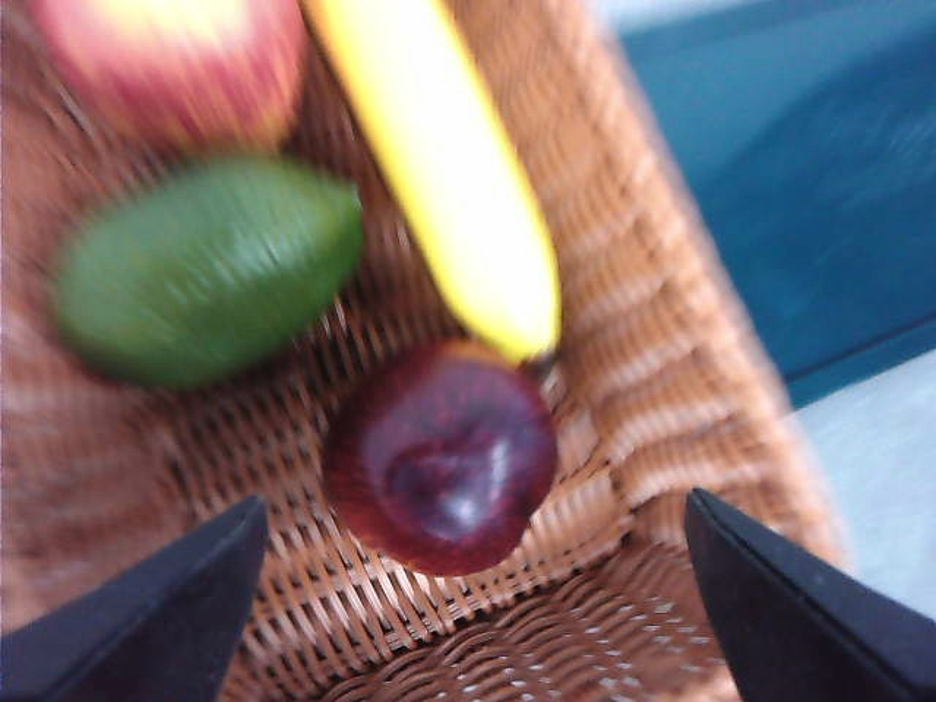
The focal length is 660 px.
- Of the green oval fruit at <206, 269> and the plum, which one is farther from the gripper's fingertips?
- The green oval fruit
- Name the object, the red-yellow apple or the wicker basket at <644, 367>, that is closer to the gripper's fingertips.
- The wicker basket
- which way does the banana move in the image to get to the wicker basket at <644, 367>, up or down?
- Down
- quick one: gripper goes right, does it move away from the banana?
- Yes
